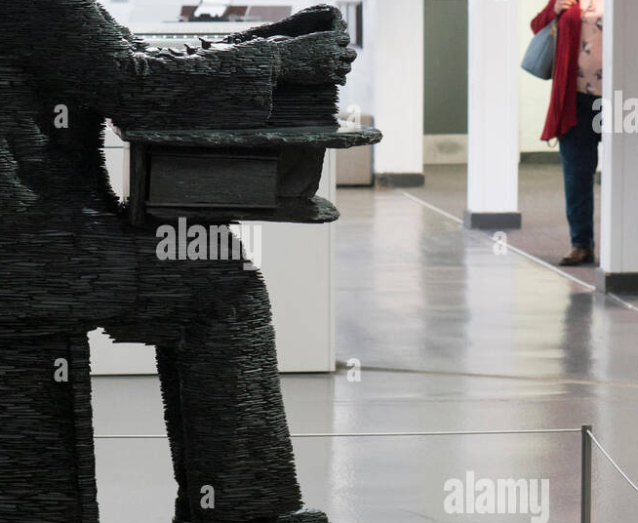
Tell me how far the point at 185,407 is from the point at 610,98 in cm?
675

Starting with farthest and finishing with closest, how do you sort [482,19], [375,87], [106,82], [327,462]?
[375,87] → [482,19] → [327,462] → [106,82]

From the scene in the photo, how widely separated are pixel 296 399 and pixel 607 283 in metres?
3.20

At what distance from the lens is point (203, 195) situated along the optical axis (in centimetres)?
329

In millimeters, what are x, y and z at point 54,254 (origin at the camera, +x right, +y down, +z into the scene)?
(-503, -14, 3276)

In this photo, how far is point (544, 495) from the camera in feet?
18.2

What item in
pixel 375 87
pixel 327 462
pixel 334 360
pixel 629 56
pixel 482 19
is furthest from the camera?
pixel 375 87

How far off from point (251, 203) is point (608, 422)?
140 inches

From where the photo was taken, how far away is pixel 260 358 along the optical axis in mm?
3395

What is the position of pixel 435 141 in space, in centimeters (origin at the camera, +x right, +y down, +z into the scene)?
(126, -130, 1903)

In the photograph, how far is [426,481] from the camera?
5.77m

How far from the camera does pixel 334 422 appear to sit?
6.62 m

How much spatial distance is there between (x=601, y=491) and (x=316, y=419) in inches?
53.8

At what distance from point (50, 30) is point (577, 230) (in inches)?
315

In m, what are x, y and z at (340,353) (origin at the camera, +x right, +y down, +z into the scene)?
(0.10, 0.43, 8.09)

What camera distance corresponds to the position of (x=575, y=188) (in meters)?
10.8

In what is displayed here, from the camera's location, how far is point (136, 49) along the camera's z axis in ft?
11.0

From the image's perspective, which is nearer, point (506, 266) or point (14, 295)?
point (14, 295)

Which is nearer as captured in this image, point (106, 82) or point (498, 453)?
point (106, 82)

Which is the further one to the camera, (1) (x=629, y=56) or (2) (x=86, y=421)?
(1) (x=629, y=56)

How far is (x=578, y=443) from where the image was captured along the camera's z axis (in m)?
6.25

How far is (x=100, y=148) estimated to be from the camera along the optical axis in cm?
350

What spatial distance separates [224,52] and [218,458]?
78cm
